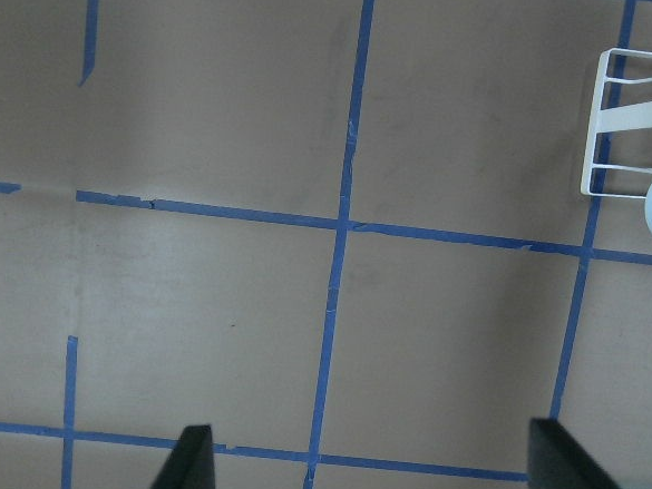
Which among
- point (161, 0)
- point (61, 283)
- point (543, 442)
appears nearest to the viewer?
point (543, 442)

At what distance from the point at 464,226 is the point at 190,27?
31.0 centimetres

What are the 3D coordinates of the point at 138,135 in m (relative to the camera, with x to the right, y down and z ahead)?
(-0.172, -0.100, 0.476)

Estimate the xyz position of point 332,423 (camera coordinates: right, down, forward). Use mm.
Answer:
(7, 181, 521)

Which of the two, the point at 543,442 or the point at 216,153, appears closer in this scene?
the point at 543,442

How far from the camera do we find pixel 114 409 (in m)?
0.52

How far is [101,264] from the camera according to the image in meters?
0.49

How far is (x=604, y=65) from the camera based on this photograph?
1.518ft

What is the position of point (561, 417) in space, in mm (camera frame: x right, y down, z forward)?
(239, 176, 524)

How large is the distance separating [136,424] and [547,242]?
0.44m

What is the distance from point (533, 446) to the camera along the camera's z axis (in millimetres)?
141

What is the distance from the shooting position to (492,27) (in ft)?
1.53

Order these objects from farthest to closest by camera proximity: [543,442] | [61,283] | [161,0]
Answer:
[61,283] → [161,0] → [543,442]

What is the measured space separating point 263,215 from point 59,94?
0.21m

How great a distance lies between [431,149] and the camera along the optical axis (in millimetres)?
482

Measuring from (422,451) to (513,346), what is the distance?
0.14 meters

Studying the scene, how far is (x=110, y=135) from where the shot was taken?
1.562ft

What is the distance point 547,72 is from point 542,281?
0.640ft

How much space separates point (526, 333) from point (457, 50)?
0.28 m

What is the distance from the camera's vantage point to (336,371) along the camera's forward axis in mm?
513

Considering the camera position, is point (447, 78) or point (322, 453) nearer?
point (447, 78)

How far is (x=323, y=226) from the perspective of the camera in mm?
491

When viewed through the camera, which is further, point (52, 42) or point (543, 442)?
point (52, 42)
